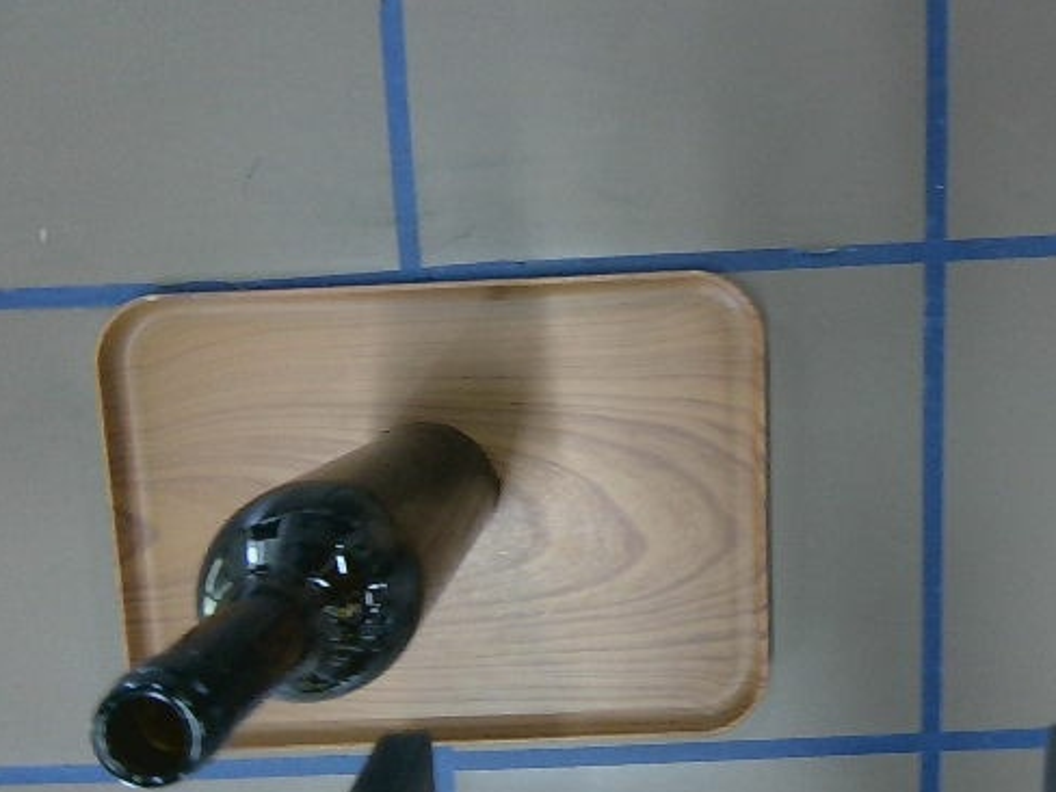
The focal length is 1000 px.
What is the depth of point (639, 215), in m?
0.47
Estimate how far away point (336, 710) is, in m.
0.50
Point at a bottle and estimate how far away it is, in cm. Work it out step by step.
Location: (319, 574)
Endpoints: (242, 509), (338, 696)
Size in pixels = √((338 - 242)² + (696 - 509)²) = 210 px
Physical size ≈ 6.8 cm
Depth = focal length × physical size / size in pixels = 1000 × 6.8 / 210 = 32.4 cm
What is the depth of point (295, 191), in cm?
46.8
